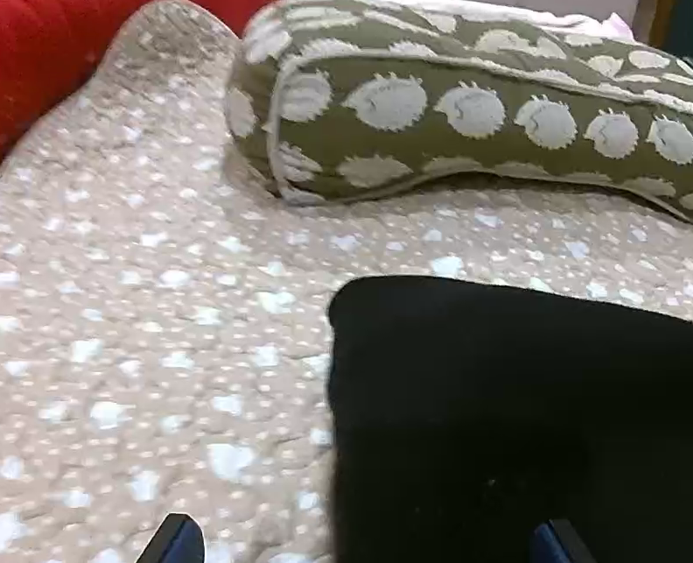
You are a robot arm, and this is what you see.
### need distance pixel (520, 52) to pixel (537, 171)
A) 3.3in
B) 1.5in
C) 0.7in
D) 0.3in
A)

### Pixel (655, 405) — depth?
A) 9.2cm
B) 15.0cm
B)

